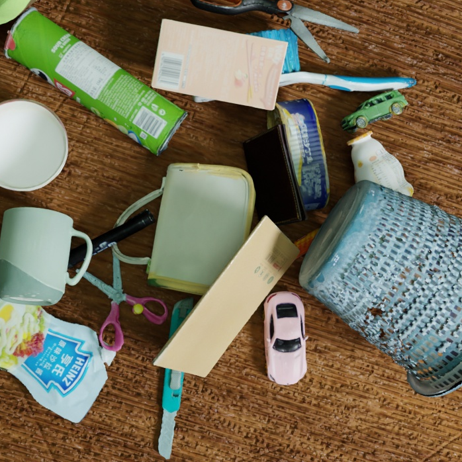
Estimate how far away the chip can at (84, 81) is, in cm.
77.2
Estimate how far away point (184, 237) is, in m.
0.752
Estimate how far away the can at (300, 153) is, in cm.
78.9
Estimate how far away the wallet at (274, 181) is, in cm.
77.5
